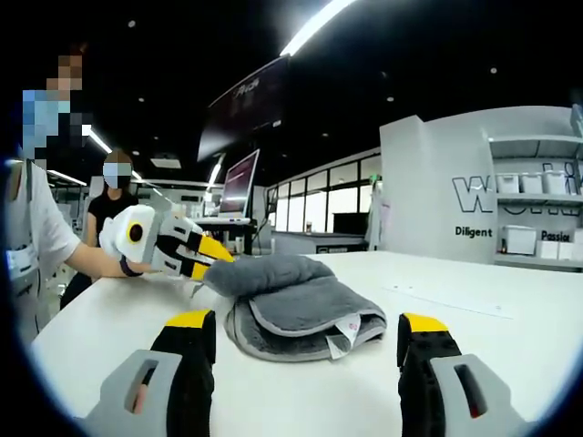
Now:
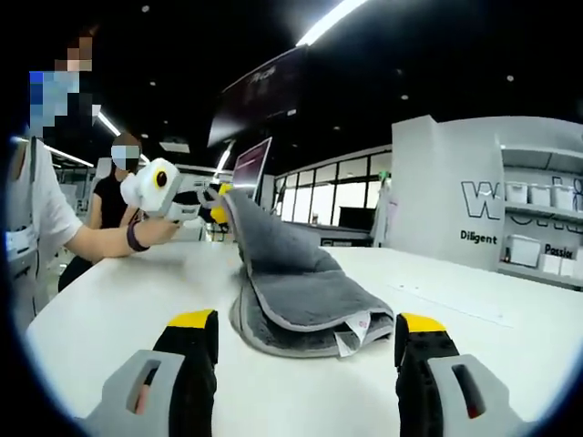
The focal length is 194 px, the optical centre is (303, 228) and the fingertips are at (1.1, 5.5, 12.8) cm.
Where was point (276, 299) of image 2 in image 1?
[268, 308]
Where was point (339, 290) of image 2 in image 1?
[329, 295]
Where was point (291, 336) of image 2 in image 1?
[283, 341]
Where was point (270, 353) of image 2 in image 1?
[263, 359]
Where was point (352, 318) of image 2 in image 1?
[341, 321]
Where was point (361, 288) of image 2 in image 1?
[352, 291]
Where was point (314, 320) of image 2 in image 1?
[305, 325]
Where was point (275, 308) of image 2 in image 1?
[266, 316]
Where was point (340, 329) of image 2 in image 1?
[331, 332]
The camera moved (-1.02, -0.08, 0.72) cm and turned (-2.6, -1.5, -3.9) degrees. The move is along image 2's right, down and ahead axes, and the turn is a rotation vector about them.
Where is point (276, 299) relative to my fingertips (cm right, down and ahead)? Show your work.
Match in image 1: (268, 308)
Lens distortion: small
With the camera's turn undone = (268, 308) rotated by (2.6, 1.5, 3.9) degrees = (269, 295)
Shift in x = 269 - 276 = -7 px, too small to triangulate
Depth ≈ 19.8 cm
Right of the camera ≈ -2.9 cm
Down from the camera ≈ 7.8 cm
Offset = (right, down, depth) - fingertips = (-2.9, 7.8, 19.8) - (1.1, 5.5, 12.8) = (-4.0, 2.3, 7.0) cm
Would closing now pinch that exact spot? no
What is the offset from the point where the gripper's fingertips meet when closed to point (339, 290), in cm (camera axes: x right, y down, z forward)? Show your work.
Match in image 1: (329, 295)
Lens distortion: small
With the camera's turn undone = (329, 295) rotated by (2.6, 1.5, 3.9) degrees = (329, 287)
Shift in x = 329 - 339 = -10 px
Pixels from centre = 329 - 303 = 26 px
Depth = (focal length * move right - pixels from centre * move ahead) / shift = (194 * (-1.02) - 26 * 0.72) / (-10) = (-197.88 - 18.72) / (-10) = -216.6 / (-10) = 21.7 cm
Right of the camera ≈ 4.2 cm
Down from the camera ≈ 7.4 cm
Offset = (right, down, depth) - fingertips = (4.2, 7.4, 21.7) - (1.1, 5.5, 12.8) = (3.1, 1.9, 8.9) cm
Would closing now pinch that exact spot? no
